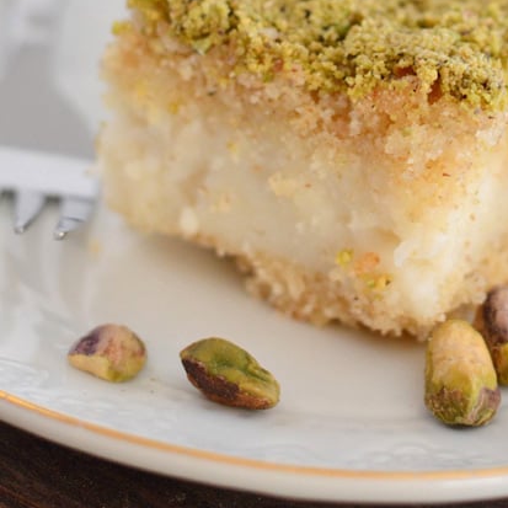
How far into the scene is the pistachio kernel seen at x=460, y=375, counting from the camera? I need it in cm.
About 26.8 cm
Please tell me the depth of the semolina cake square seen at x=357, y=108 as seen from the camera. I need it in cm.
About 28.2 cm
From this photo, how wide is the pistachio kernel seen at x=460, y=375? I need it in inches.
About 0.4 in
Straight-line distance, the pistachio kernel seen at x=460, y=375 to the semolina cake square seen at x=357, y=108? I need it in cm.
About 4.0 cm
